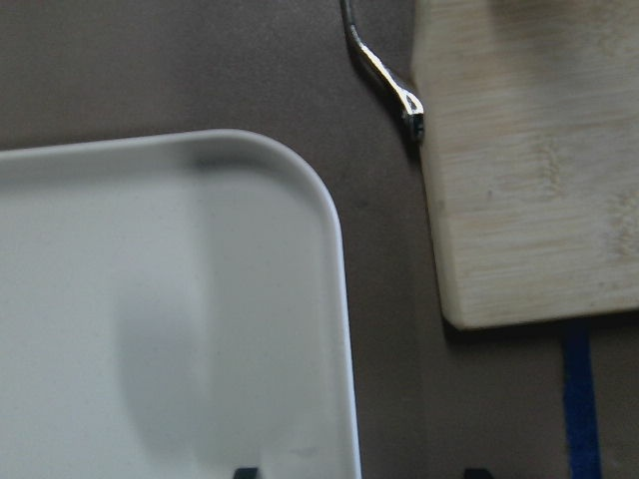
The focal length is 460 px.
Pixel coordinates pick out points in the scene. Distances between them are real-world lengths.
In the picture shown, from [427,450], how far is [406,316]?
44 millimetres

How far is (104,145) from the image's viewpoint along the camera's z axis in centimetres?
14.7

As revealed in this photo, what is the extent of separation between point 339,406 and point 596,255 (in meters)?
0.088

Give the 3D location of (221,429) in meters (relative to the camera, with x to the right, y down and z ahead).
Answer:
(-0.032, 0.062, 0.148)

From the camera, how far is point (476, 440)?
0.485 ft

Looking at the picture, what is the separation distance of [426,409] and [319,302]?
0.160 ft

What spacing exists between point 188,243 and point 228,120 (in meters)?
0.042

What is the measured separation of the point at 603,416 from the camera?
0.146 metres

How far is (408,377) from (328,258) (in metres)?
0.046

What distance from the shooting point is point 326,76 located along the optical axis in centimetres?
14.8

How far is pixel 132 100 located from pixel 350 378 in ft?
0.374

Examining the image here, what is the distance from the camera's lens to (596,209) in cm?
13.1

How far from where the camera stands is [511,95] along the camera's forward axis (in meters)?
0.131

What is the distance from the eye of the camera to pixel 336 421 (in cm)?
14.6

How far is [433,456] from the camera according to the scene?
0.149m

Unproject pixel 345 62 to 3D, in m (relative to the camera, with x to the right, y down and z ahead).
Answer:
(0.008, -0.056, 0.147)

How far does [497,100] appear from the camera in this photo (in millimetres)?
131

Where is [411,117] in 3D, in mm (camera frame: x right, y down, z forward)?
(27, -36, 137)
